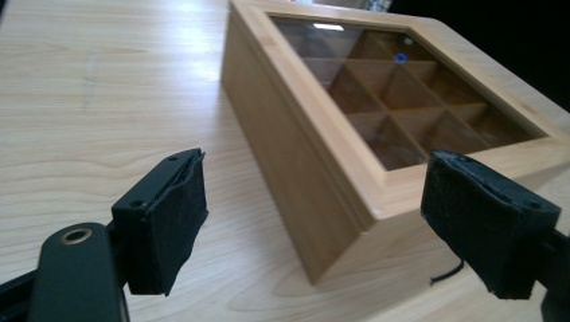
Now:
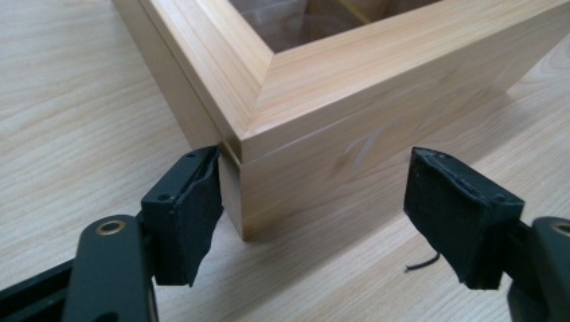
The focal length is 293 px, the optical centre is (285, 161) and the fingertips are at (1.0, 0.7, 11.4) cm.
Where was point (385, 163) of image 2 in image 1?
[415, 248]
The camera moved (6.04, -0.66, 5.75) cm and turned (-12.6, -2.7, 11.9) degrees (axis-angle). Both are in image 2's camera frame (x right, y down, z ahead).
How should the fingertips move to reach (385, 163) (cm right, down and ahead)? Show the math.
In image 1: (415, 248)
Lens distortion: small
With the camera's turn undone = (415, 248) rotated by (12.6, 2.7, -11.9) degrees = (436, 153)
Shift in x = 436 - 385 = 51 px
Pixels from centre = 436 - 285 = 151 px
Depth = (focal length · move right - pixels from centre · move ahead) / shift = (293 · 6.04 - 151 · 5.75) / 51 = (1769.72 - 868.25) / 51 = 901.47 / 51 = 17.7 cm
Right of the camera = (x - centre x) · depth / focal length = (385 - 285) · 17.7 / 293 = 6.0 cm
Down from the camera = (y - centre y) · depth / focal length = (163 - 161) · 17.7 / 293 = 0.1 cm
From the fingertips = (right, down, depth) - fingertips = (6.0, 0.1, 17.7) - (1.0, 0.7, 11.4) = (5.0, -0.6, 6.3) cm
Would closing now pinch that exact spot? no
